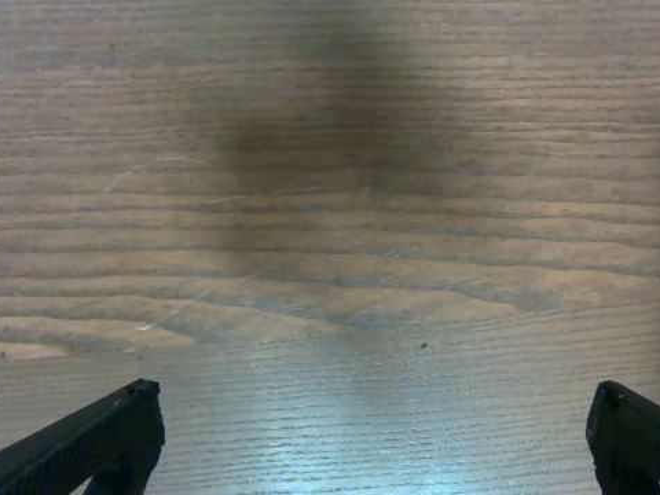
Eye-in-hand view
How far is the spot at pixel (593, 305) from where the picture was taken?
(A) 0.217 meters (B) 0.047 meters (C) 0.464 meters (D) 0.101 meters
A
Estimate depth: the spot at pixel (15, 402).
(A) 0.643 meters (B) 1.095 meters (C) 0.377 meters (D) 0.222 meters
D
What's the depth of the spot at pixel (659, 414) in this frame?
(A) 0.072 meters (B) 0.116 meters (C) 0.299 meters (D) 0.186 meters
A
